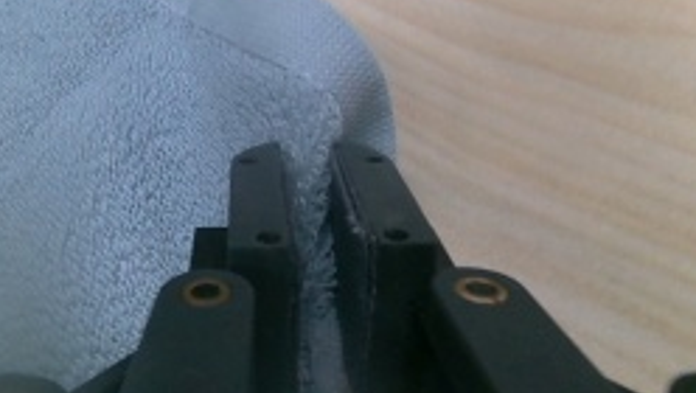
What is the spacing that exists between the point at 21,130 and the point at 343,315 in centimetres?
9.5

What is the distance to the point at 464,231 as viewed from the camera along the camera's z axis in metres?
0.130

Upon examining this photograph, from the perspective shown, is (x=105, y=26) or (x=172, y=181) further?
(x=105, y=26)

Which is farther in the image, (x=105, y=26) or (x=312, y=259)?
(x=105, y=26)

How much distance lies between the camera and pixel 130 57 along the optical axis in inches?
5.81

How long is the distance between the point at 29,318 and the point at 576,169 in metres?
0.112

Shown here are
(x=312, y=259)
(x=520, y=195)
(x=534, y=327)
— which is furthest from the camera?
(x=520, y=195)

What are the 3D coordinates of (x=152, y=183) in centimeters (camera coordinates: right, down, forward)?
(-3.9, -0.2, 11.7)

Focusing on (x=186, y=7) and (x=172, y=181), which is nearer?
(x=172, y=181)

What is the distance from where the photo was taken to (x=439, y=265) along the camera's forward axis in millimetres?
79

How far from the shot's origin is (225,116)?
125 mm

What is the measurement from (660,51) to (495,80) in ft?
0.123

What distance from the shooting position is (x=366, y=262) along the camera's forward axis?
78 millimetres

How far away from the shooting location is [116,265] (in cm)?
10.5

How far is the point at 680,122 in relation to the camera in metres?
0.141

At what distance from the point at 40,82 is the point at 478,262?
0.114m

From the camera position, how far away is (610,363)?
0.387ft

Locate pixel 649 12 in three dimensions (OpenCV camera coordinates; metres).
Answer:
(0.072, -0.044, 0.157)

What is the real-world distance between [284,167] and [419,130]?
0.166ft

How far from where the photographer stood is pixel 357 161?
0.319 ft

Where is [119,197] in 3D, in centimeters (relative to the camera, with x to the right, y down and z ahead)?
(-4.5, 0.0, 11.6)

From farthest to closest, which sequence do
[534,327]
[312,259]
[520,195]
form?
[520,195]
[312,259]
[534,327]

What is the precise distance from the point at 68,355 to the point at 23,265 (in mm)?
24
